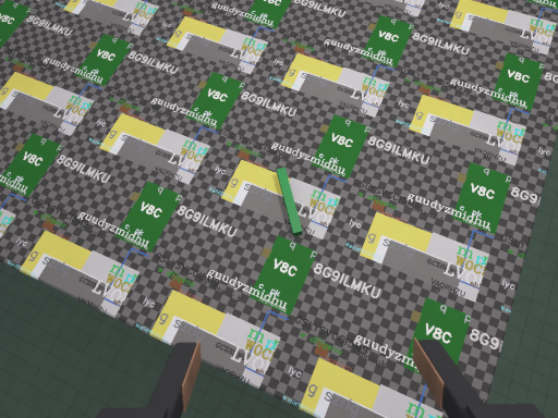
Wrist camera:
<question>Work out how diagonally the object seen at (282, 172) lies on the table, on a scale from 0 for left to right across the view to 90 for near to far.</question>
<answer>76 degrees.</answer>
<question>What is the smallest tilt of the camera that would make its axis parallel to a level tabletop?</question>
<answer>70 degrees.</answer>
